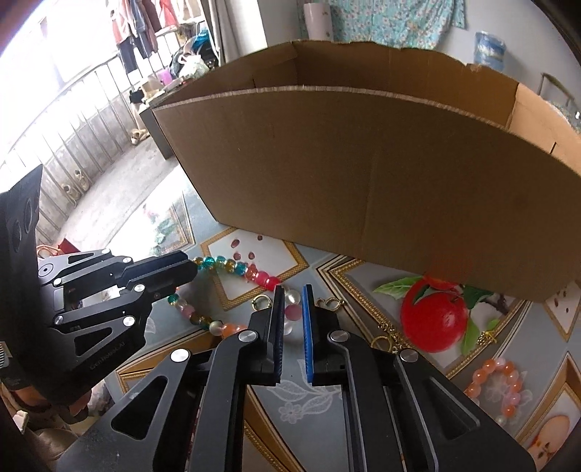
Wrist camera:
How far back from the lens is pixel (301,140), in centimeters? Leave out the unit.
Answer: 8.7
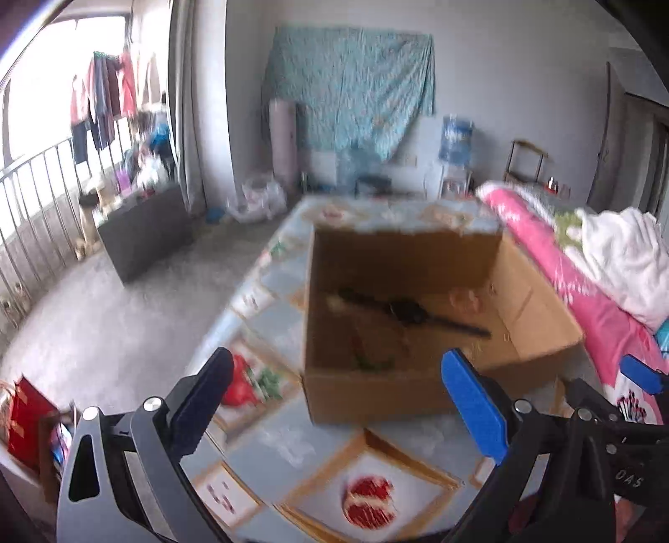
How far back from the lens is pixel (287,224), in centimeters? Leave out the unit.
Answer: 56.9
